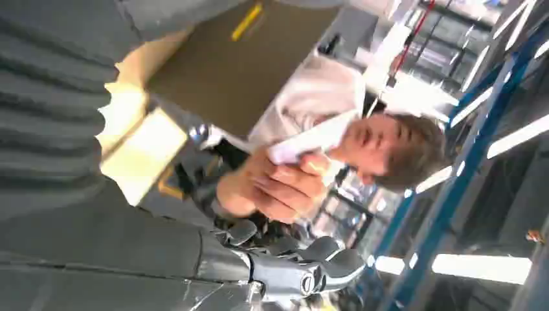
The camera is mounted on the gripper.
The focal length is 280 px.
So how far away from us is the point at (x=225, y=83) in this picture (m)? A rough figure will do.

0.40 m.

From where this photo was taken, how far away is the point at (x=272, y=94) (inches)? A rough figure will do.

14 in.

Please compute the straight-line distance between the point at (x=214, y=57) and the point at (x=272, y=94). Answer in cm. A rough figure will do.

14 cm.

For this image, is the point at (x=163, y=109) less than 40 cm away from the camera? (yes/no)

No.

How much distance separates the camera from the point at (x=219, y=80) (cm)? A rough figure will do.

40 cm.

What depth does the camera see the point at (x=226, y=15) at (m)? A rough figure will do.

0.46 m.

